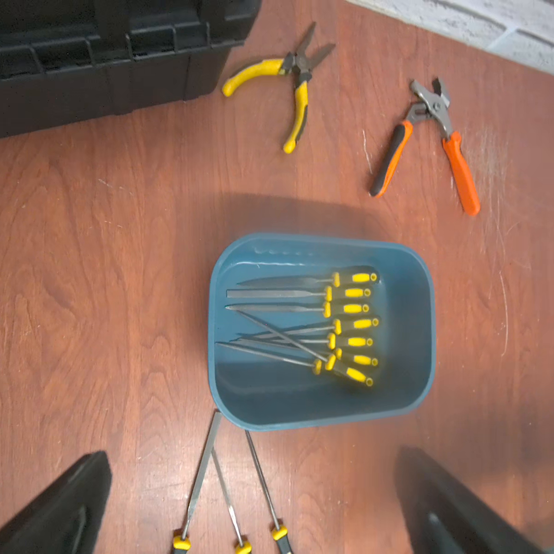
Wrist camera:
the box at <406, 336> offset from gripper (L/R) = Right by 7 inches.
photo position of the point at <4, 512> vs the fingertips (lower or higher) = Lower.
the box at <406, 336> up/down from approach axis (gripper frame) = Down by 5 inches.
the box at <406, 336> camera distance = 14 inches.
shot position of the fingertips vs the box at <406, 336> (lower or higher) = Lower.
